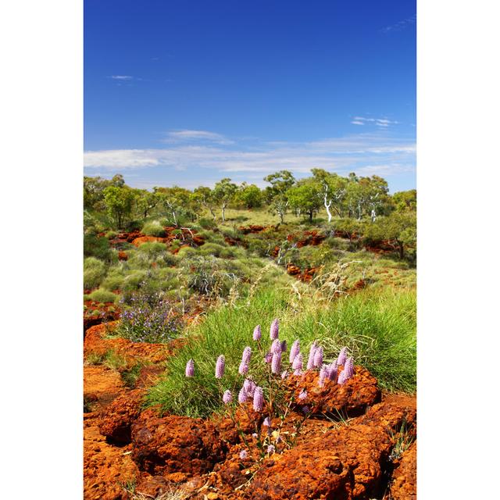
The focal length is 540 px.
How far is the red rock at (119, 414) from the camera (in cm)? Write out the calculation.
Edge pixels: (136, 389), (115, 445)
Real span ≈ 37.8 cm
Apparent span = √((136 - 115)² + (445 - 389)²) = 60 px
Depth = focal length × real span / apparent span = 540 × 37.8 / 60 = 340.2 cm
